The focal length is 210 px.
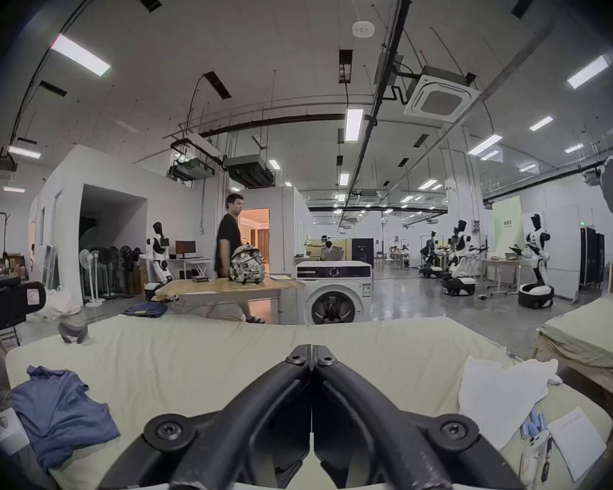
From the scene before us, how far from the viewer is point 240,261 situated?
145.4cm

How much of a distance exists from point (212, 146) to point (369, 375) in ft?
16.89

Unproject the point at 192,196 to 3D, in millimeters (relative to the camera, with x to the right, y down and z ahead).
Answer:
(-3684, -1612, 5927)

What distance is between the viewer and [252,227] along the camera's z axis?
6849 millimetres

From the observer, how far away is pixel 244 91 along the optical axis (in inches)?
174.81

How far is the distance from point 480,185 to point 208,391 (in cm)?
786.9

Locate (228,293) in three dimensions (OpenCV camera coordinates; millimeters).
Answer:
(-480, 291, 1178)

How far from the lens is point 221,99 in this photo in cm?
462.4

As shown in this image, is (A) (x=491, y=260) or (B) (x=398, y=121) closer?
(A) (x=491, y=260)

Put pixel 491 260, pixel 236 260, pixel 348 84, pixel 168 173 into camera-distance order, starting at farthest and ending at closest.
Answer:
pixel 168 173 > pixel 348 84 > pixel 491 260 > pixel 236 260

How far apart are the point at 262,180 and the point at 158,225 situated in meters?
3.63

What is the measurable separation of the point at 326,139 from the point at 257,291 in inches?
291.12

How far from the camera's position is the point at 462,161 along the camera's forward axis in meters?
5.13

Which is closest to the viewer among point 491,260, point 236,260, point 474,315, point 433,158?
point 236,260

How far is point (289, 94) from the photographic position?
4.71 meters

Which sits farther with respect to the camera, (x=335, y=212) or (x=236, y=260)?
(x=335, y=212)

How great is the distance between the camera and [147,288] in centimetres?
312.1

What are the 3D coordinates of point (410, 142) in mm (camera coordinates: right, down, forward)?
(4065, -4106, 6867)

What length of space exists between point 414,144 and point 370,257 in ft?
16.38

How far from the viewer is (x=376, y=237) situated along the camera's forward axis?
315.32 inches

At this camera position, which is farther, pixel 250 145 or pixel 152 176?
pixel 250 145

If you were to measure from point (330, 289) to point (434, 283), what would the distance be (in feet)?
16.19

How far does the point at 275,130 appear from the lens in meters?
6.55
